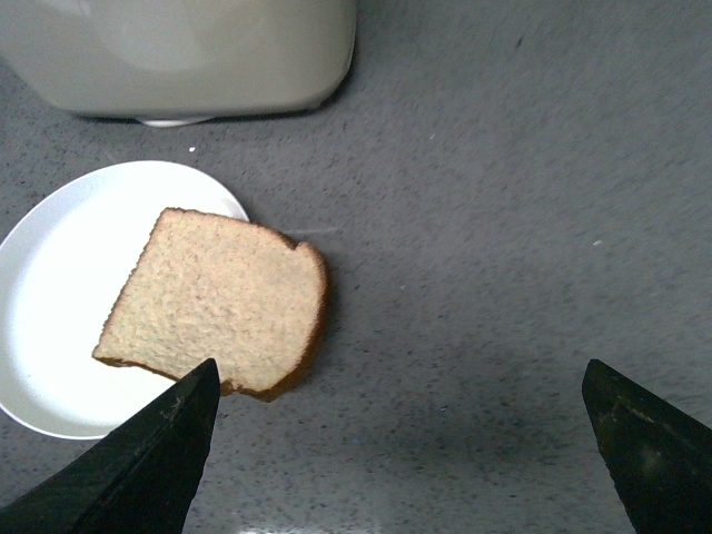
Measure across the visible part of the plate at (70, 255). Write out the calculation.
Physical span ≈ 18.5 cm
Edges: (34, 428), (156, 161)
Apparent span = sqrt((156 - 34)^2 + (428 - 161)^2) = 294 px
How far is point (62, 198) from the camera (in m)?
0.312
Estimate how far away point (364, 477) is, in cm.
24.3
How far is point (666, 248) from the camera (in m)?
0.278
